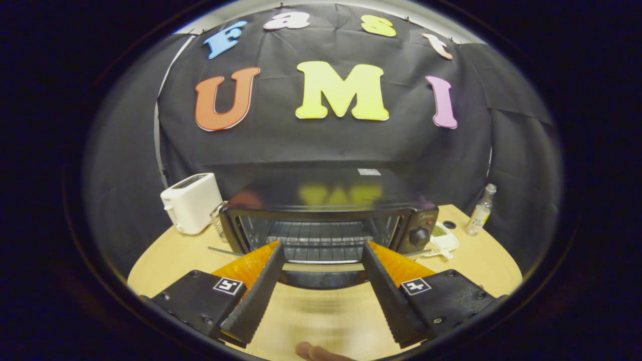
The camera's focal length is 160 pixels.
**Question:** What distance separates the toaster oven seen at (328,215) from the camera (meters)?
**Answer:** Roughly 0.206 m.

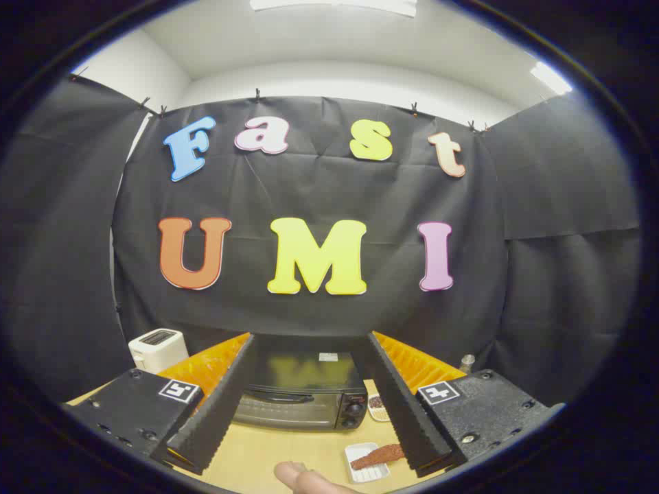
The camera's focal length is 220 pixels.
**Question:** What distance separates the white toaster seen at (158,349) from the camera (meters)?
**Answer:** Roughly 0.444 m.

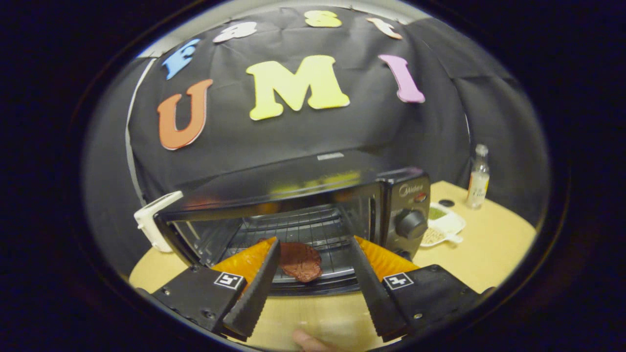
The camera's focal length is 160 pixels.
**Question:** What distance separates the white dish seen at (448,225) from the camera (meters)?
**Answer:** Roughly 0.256 m.

